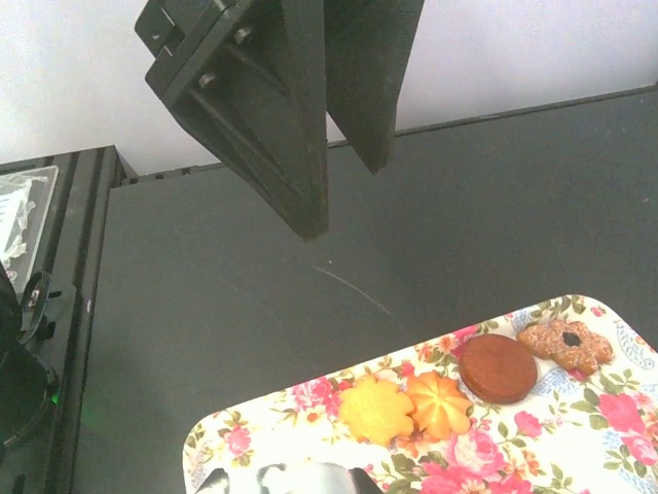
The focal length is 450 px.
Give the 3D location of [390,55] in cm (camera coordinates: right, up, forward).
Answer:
(2.7, 8.6, 20.4)

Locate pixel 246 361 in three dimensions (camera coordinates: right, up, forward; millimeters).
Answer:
(-58, -80, 307)

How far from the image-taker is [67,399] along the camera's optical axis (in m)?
0.284

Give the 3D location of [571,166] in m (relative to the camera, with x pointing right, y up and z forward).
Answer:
(0.233, 0.078, 0.456)

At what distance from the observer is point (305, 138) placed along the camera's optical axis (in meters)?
0.150

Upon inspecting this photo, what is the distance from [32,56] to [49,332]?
28.3 cm

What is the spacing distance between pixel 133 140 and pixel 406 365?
15.60 inches

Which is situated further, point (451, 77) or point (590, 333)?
point (451, 77)

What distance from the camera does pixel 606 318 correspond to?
319mm

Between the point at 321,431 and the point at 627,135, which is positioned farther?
the point at 627,135

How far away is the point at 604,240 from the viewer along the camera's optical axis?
387mm

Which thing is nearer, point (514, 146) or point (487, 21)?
point (514, 146)

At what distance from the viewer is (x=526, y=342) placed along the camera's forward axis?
12.14 inches

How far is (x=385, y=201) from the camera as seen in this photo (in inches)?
16.64

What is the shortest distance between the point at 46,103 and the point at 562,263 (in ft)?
1.692

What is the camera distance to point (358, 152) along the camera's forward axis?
233 millimetres

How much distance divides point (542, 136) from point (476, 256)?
0.201 metres

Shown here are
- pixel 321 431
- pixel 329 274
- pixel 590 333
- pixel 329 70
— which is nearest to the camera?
pixel 329 70

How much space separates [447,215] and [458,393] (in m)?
0.174

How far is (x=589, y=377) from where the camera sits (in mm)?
300

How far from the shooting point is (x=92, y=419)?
27.7 centimetres

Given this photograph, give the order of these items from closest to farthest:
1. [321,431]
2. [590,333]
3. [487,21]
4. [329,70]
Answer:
[329,70] < [321,431] < [590,333] < [487,21]

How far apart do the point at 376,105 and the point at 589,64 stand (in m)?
0.504
